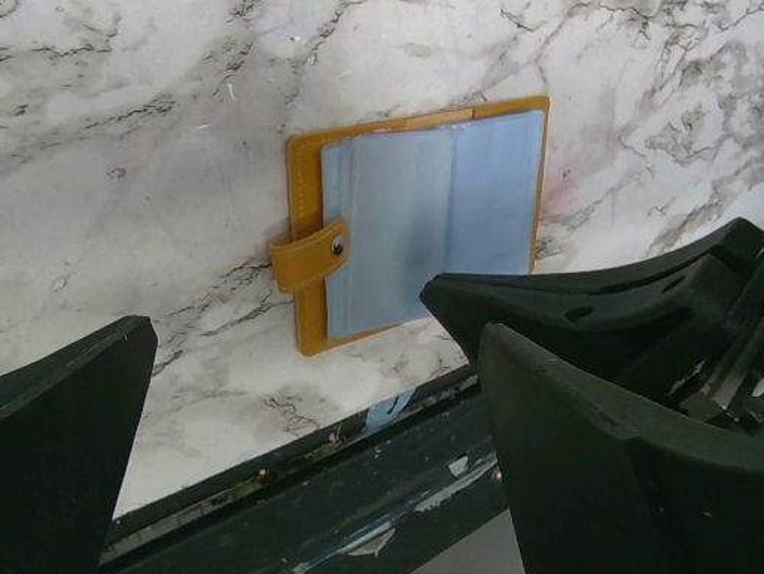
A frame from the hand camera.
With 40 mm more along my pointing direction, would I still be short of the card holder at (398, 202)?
yes
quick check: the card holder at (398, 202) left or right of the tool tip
right
